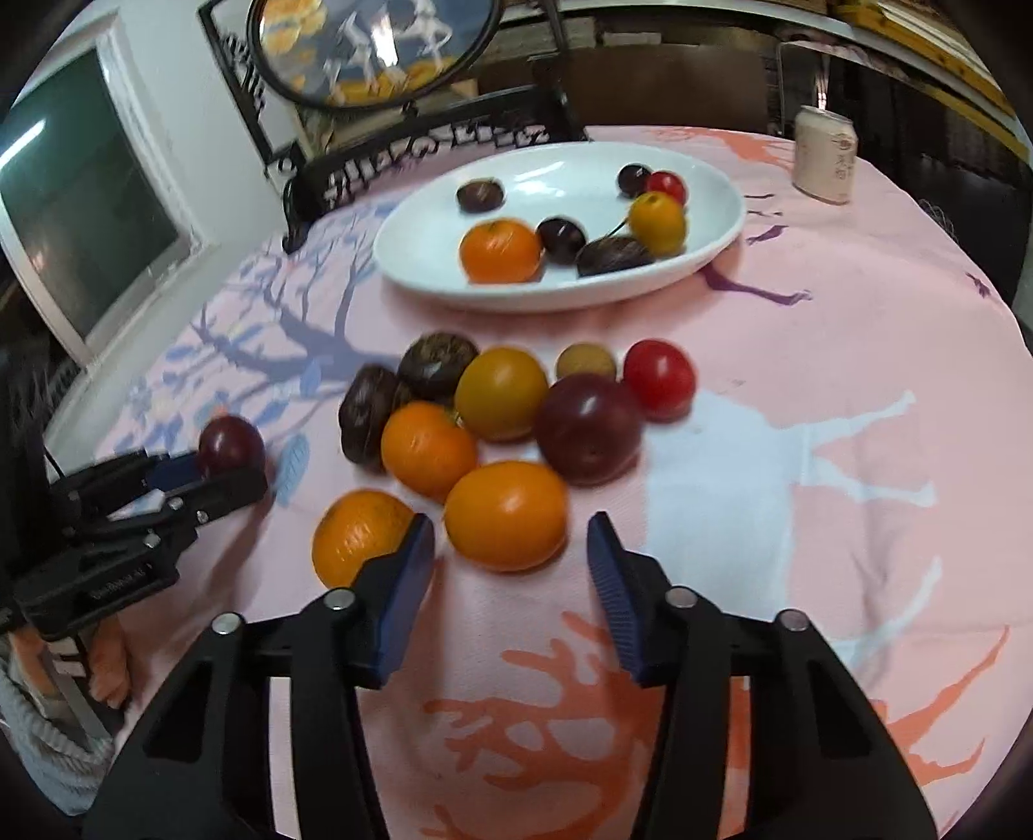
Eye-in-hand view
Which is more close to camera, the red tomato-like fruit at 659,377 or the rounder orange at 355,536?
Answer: The rounder orange.
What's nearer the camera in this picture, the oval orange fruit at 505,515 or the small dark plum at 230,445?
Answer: The oval orange fruit.
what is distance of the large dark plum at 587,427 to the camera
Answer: 12.3 cm.
